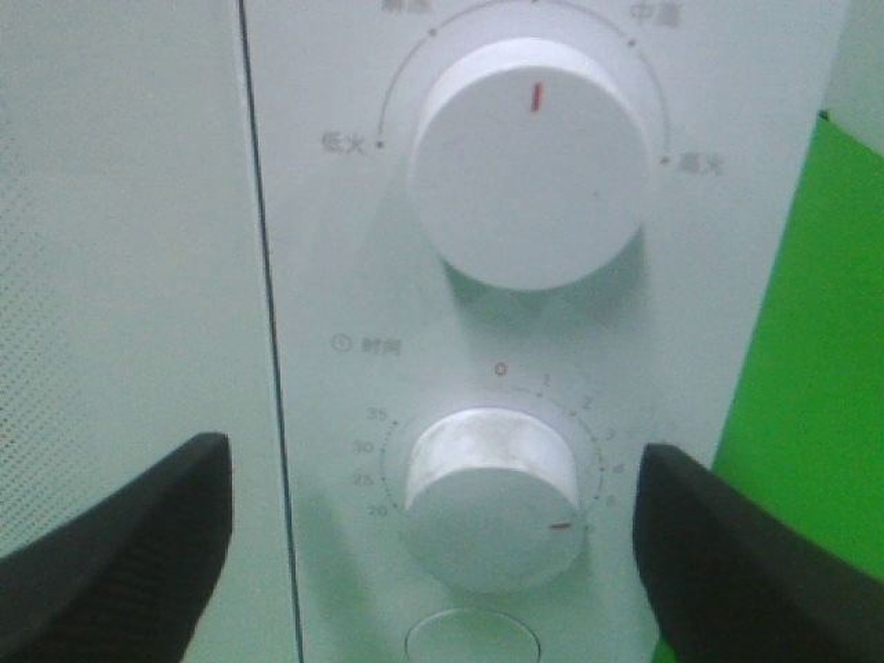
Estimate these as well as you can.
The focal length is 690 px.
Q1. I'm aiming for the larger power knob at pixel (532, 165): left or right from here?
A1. right

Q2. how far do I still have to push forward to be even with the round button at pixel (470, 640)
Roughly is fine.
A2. approx. 0.03 metres

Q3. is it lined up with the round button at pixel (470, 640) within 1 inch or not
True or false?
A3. false

